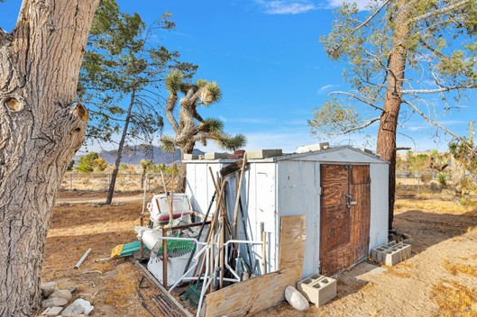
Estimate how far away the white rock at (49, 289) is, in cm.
359.4
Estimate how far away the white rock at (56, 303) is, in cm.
330.5
